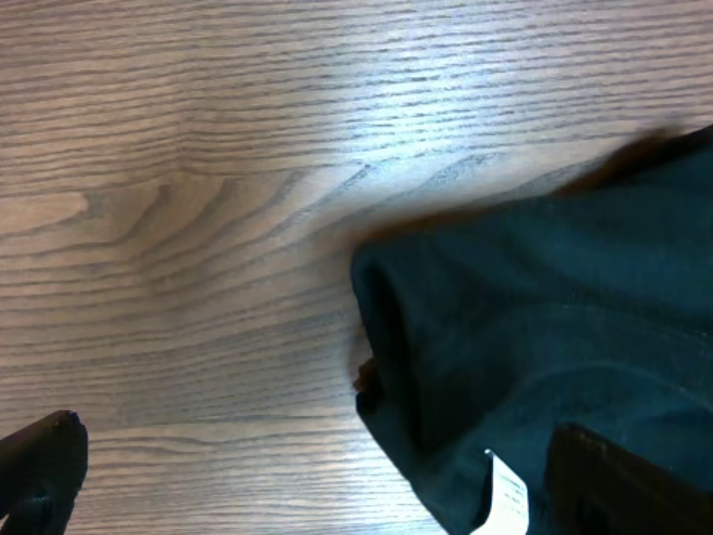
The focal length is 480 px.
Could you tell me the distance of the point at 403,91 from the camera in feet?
0.72

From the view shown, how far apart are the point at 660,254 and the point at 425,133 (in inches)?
5.00

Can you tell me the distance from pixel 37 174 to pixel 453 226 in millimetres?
194

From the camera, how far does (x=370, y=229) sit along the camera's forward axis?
0.23 meters

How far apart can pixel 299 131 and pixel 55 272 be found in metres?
0.14

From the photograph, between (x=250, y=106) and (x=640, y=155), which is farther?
(x=640, y=155)

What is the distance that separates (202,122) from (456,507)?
9.02 inches

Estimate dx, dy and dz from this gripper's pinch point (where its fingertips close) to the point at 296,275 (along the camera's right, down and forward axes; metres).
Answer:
(-0.021, -0.030, 0.137)

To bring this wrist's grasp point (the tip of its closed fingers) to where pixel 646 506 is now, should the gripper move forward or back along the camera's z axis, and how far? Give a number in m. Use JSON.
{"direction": "back", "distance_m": 0.023}

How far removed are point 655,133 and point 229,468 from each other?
0.27 metres

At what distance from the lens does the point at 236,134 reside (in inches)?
8.50

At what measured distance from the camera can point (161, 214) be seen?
0.22m

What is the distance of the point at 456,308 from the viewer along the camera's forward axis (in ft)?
0.78

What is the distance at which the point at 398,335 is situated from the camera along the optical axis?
24.2 cm

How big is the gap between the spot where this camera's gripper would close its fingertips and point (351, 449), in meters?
0.17

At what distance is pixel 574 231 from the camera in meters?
0.24

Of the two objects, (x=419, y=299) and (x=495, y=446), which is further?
(x=495, y=446)

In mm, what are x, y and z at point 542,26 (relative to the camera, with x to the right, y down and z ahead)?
(82, -107, 219)

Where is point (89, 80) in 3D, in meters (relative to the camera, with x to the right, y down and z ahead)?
(-0.119, -0.083, 0.205)

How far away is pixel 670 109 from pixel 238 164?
0.657 feet

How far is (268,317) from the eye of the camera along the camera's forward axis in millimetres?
235

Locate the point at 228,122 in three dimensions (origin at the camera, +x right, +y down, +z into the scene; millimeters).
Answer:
(-58, -65, 214)

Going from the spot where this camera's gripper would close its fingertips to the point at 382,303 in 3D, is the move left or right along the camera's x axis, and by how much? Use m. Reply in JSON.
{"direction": "right", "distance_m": 0.020}

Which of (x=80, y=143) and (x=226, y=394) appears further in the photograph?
(x=226, y=394)

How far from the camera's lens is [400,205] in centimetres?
23.0
